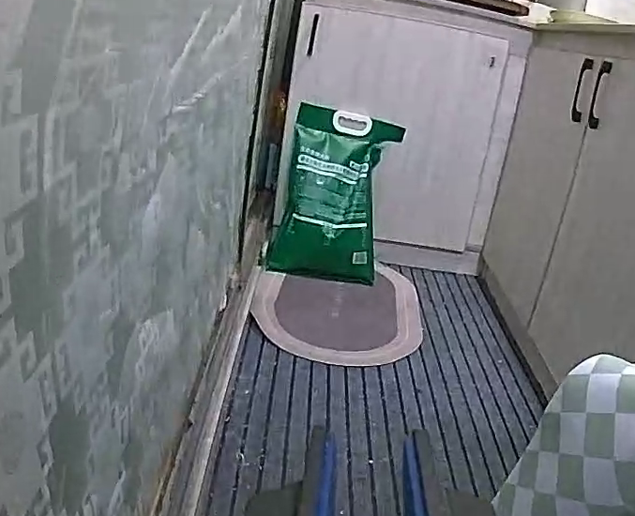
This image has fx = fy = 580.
[request] I'm trying to tell which is farther from the camera, the point at [7, 181] or the point at [154, 476]. Answer in a sentence.
[reply] Of the point at [7, 181] and the point at [154, 476], the more remote from the camera is the point at [154, 476].
[request] What's the z-distance of the point at [479, 336] from the camera? Answer in a sentence.
[reply] From the viewpoint of this photo, the point at [479, 336] is 1.26 m away.
[request] Where along the depth axis is the point at [273, 204], counting from the camera? Answer in a sentence.
[reply] Measured from the camera, the point at [273, 204] is 1.52 m away.
[request] In the actual world, the point at [523, 93] is how far from the point at [419, 288]? Answer in a sentence.
[reply] The point at [419, 288] lies at a distance from the point at [523, 93] of about 0.57 m.
[request] Estimate the true distance between the point at [489, 318] and the point at [273, 204]. Answer in a sentence.
[reply] The point at [273, 204] lies at a distance from the point at [489, 318] of about 0.63 m.
[request] Depth estimate for the point at [419, 288], please. Answer in a sentence.
[reply] The camera is separated from the point at [419, 288] by 1.46 m.
[request] Could you tell me how far apart the point at [154, 476] and the point at [479, 336] really are? Answer in a sentence.
[reply] The distance of the point at [154, 476] from the point at [479, 336] is about 0.90 m.
